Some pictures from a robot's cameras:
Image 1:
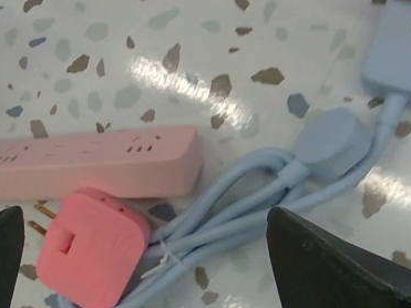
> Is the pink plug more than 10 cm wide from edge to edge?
Nope.
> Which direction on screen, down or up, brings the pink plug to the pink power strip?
Up.
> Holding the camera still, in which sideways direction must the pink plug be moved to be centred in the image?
Right.
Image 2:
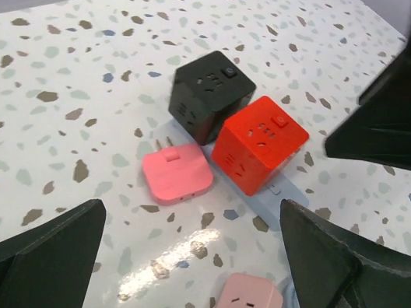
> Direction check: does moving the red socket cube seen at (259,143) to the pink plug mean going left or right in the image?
Left.
